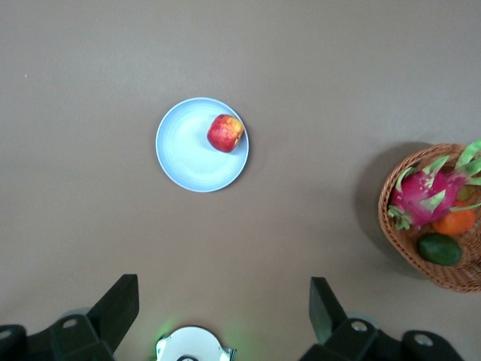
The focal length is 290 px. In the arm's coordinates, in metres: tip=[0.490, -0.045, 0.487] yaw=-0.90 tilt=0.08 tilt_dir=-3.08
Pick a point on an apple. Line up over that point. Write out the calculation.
Apple: at (226, 131)
Where the gripper would land: (248, 177)
Gap right in the picture ≈ -0.039 m
Gap up in the picture ≈ 0.101 m
Picture right, in the arm's axes = (cos(yaw), sin(yaw)) = (cos(-0.90), sin(-0.90)) = (0.622, -0.783)
Picture up, in the arm's axes = (-sin(yaw), cos(yaw)) = (0.783, 0.622)
Move = gap right · picture right + gap up · picture up = -0.039 · (0.622, -0.783) + 0.101 · (0.783, 0.622) = (0.055, 0.093) m
New position = tip + move = (0.490, -0.045) + (0.055, 0.093) = (0.545, 0.048) m
Distance to move = √(0.055² + 0.093²) = 0.108 m
Lined up before the move (within 0.02 m)? 0.108 ≥ 0.02, so no
